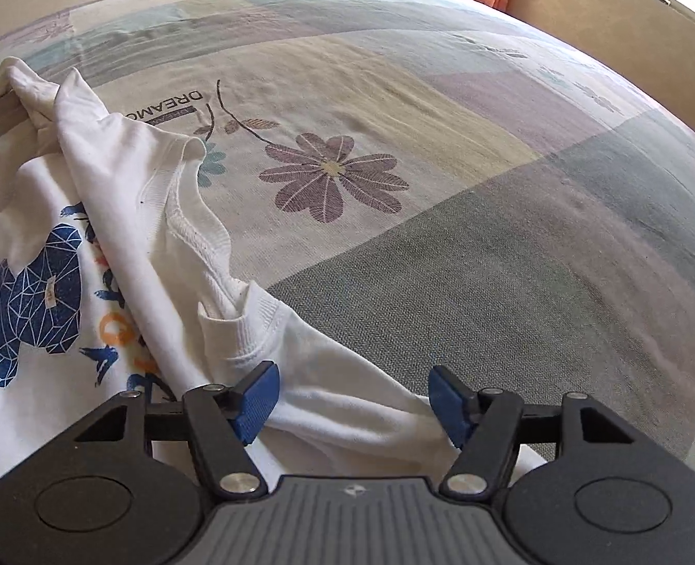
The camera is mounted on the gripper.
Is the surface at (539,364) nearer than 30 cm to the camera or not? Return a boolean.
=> true
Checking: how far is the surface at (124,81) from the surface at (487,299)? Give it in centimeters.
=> Somewhere around 42.0 cm.
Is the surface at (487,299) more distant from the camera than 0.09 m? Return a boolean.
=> true
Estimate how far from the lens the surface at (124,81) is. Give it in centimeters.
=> I'd say 33.2 cm.
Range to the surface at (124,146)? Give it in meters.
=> Somewhere near 0.228 m.
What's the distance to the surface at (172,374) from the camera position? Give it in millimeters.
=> Close to 133 mm.
